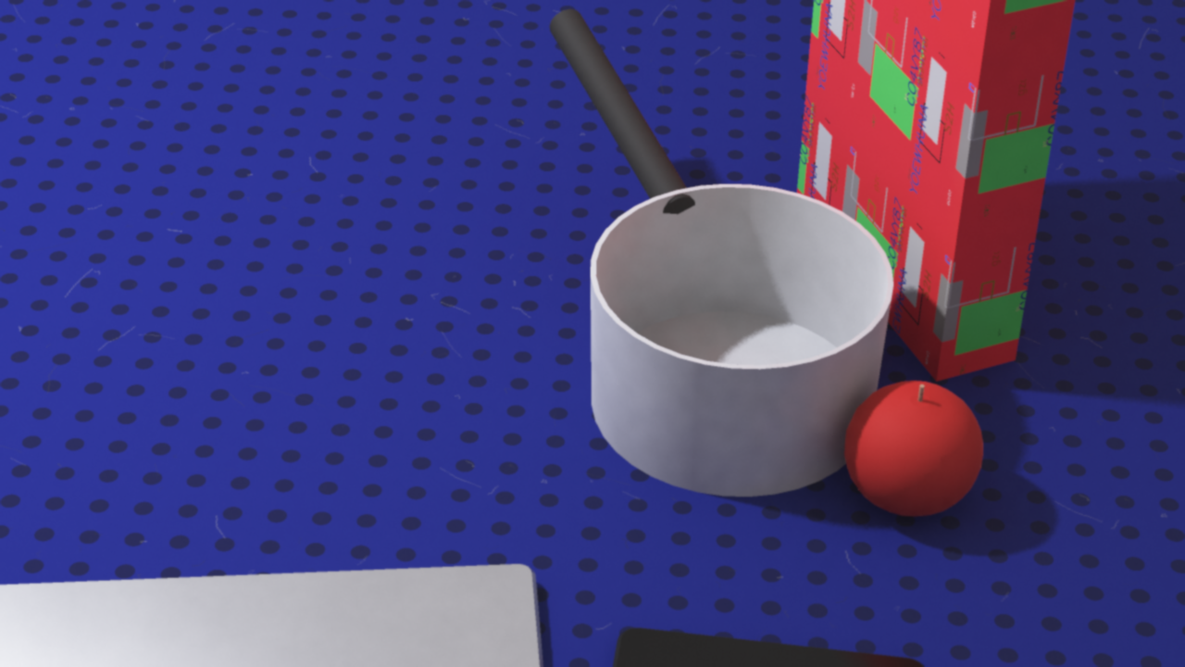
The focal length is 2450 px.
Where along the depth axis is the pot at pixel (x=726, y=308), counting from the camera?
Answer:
1.49m
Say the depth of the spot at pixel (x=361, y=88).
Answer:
1.69m
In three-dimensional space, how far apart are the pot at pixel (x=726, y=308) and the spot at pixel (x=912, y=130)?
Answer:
0.17m
